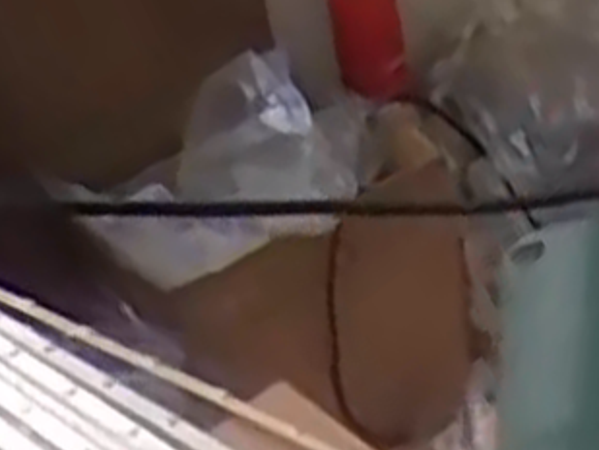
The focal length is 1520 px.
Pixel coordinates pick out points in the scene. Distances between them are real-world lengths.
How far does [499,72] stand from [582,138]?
9.8 centimetres

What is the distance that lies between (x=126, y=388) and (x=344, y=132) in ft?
2.811

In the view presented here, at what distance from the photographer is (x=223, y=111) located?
1144 mm

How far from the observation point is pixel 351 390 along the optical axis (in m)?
1.272

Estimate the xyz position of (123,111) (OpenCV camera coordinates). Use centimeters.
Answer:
(-15.0, -9.7, 130.0)

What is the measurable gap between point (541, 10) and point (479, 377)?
32.6 centimetres

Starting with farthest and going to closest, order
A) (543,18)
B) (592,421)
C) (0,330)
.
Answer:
(543,18)
(0,330)
(592,421)

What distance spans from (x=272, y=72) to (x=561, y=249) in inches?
35.97

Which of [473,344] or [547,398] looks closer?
[547,398]

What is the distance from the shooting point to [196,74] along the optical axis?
4.408ft

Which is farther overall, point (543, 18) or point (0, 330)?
point (543, 18)

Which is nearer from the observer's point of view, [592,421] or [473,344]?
[592,421]

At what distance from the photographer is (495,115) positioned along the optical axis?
4.370 ft

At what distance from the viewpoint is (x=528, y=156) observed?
1.345m

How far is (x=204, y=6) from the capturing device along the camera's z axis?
4.315 ft

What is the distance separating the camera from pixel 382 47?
1.320m

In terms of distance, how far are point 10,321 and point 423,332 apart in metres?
0.887

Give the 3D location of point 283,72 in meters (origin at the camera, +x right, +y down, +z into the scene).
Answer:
(-0.012, -0.114, 1.136)

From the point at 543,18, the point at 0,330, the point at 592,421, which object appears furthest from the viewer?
the point at 543,18

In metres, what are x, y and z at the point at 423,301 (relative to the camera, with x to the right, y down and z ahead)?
(0.106, 0.065, 1.289)

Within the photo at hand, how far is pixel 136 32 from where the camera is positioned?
1256 mm

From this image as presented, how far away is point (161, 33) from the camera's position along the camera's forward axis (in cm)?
128.2

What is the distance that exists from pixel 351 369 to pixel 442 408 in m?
0.116
